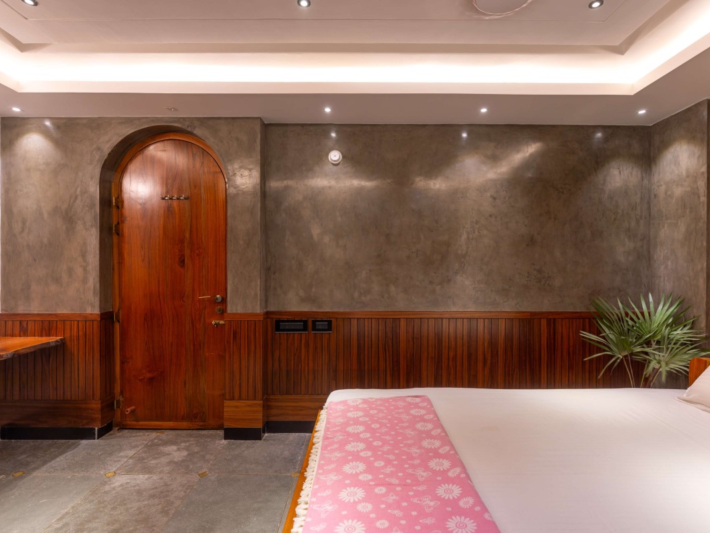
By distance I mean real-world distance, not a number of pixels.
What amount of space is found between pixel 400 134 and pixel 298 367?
2343mm

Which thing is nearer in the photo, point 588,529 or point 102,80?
point 588,529

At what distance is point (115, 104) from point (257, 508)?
319 cm

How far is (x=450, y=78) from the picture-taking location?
318cm

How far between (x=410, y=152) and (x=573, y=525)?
312cm

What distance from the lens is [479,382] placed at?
3697mm

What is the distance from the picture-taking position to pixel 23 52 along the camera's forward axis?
299 centimetres

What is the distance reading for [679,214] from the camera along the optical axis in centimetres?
333

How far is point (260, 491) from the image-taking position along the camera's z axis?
2659 millimetres

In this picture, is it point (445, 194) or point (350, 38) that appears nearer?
point (350, 38)

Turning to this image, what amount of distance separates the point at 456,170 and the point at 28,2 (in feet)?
10.5

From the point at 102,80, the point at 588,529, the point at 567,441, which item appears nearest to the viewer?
the point at 588,529

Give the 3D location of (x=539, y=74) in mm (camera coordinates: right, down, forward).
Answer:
(1470, -1518, 3175)

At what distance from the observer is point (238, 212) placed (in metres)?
3.55

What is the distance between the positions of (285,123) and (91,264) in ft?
6.94

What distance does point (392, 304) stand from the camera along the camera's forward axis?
3736 mm

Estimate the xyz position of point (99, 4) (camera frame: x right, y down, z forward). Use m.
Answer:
(-1.50, -1.54, 2.40)

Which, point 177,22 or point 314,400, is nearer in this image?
point 177,22

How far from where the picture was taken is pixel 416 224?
3732 mm

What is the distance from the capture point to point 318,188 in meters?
3.75

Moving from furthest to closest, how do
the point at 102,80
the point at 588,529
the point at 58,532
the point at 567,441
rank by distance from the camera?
the point at 102,80
the point at 58,532
the point at 567,441
the point at 588,529

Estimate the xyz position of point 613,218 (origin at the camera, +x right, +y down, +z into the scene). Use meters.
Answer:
(2.40, -0.44, 3.69)

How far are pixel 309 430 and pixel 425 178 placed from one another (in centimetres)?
254
